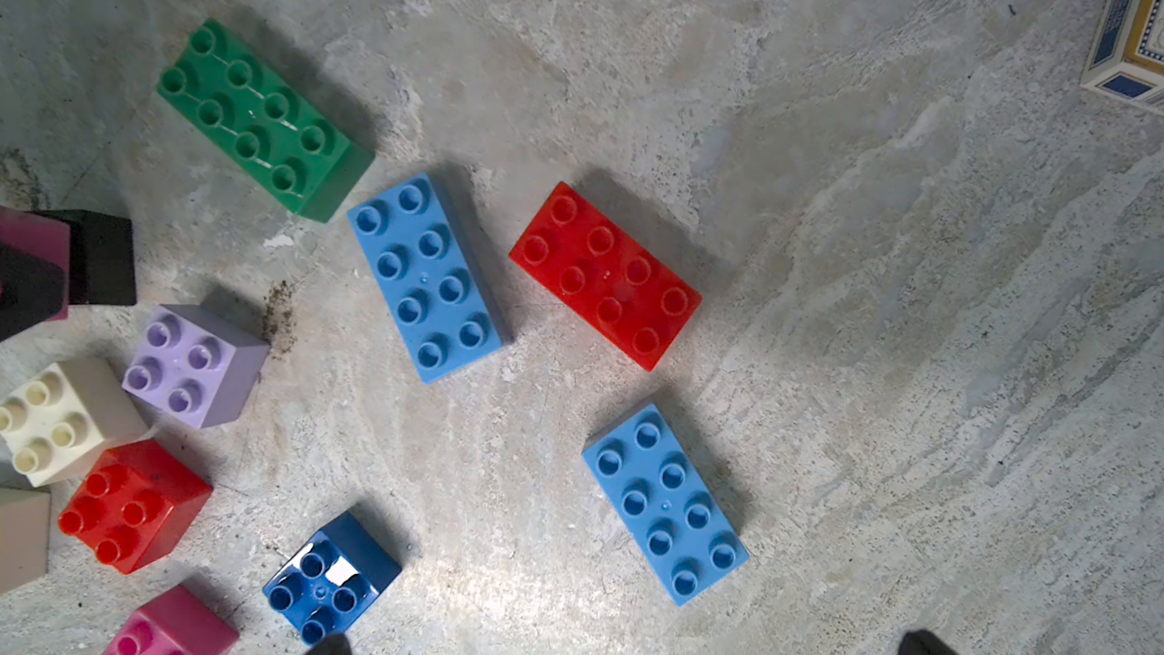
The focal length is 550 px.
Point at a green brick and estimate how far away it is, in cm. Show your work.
Position in the image: (220, 83)
Edge pixels: (234, 158), (292, 89)
Span in pixels = √((292 − 234)² + (158 − 89)²) = 90 px
Physical span ≈ 3.0 cm
Distance from the camera = focal length × physical span ÷ span in pixels = 550 × 3.0 ÷ 90 = 18.3 cm
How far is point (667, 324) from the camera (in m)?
0.19
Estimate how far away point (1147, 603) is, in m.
0.21
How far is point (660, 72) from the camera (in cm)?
20.6
